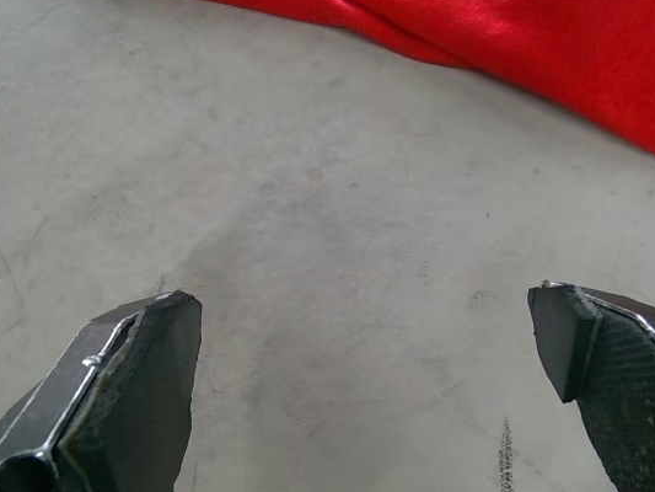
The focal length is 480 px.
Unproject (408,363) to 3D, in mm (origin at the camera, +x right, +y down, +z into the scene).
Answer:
(22, 31, 128)

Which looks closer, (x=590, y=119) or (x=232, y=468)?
(x=232, y=468)

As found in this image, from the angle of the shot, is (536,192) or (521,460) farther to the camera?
(536,192)

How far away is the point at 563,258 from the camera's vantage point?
144 mm

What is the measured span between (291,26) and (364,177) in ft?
0.266

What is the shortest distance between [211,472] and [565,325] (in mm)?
88

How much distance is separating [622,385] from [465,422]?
51 mm

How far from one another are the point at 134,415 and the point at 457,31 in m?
0.162

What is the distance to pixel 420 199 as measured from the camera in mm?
155

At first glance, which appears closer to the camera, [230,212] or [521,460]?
[521,460]

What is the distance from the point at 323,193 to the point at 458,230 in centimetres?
4.4

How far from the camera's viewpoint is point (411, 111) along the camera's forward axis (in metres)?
0.171

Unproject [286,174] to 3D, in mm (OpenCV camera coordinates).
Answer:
(-14, -24, 160)

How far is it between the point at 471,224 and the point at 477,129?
0.039 m

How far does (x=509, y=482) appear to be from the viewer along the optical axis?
0.112m

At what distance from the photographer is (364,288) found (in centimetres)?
14.0

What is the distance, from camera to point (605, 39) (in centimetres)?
16.2

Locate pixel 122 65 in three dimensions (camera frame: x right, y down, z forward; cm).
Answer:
(-8.2, -7.2, 19.1)

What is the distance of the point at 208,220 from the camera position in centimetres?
15.1

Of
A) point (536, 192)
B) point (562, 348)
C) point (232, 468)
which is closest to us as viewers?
point (562, 348)

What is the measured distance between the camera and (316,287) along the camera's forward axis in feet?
0.464

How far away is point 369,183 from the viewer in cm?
15.8

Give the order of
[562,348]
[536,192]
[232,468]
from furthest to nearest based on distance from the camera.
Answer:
[536,192] > [232,468] > [562,348]
